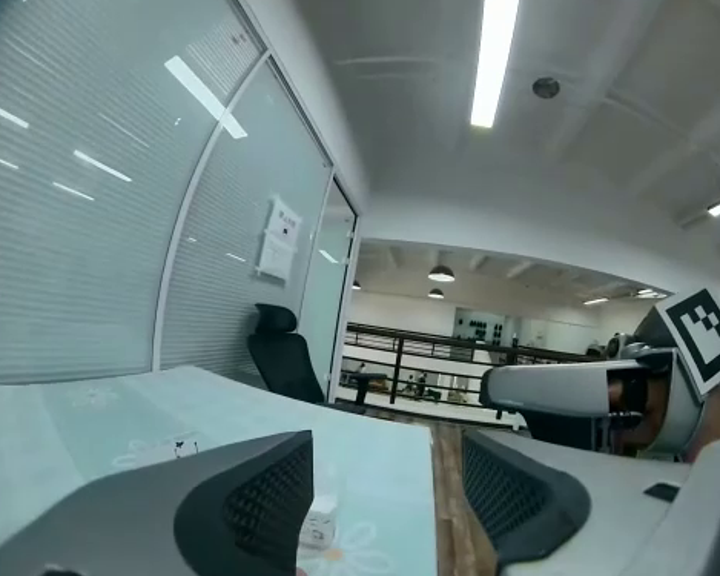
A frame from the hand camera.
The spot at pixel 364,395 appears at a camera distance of 4.5 feet.
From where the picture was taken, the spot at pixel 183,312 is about 2.9 feet away.
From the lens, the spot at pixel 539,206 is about 8.0 feet away.
